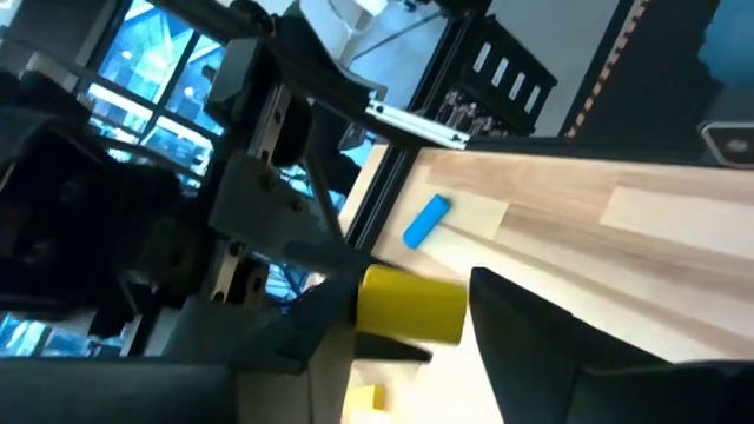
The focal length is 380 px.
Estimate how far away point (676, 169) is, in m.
0.268
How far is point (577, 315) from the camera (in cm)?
28.6
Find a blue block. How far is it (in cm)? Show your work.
Position in the image: (425, 223)
Opposite edges: (406, 245), (444, 199)
Size in the image = √((444 - 406)² + (245 - 199)²) = 60 px
Physical size ≈ 7.8 cm
Depth = focal length · physical size / size in the image = 380 · 7.8 / 60 = 49.4 cm
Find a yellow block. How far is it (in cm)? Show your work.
Position in the image: (409, 305)
Opposite edges: (406, 337), (416, 276)
Size in the image = √((416 - 406)² + (337 - 276)²) = 62 px
Physical size ≈ 1.5 cm
Depth = focal length · physical size / size in the image = 380 · 1.5 / 62 = 9.2 cm
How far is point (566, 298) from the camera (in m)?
0.299
